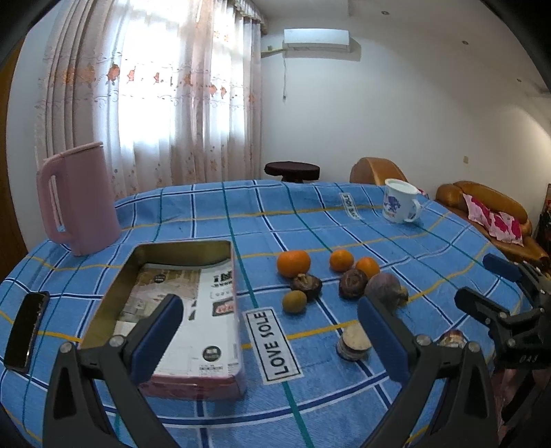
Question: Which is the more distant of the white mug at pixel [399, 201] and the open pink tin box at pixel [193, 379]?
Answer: The white mug.

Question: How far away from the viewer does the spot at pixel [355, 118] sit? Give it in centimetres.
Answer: 206.6 cm.

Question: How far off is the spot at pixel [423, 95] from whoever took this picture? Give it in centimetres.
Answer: 162.0 cm.

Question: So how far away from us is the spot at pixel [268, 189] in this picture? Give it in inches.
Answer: 19.6 in.

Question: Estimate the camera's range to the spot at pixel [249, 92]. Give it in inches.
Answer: 74.9 in.

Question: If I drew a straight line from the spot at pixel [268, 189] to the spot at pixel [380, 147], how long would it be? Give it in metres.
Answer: 2.308 m.

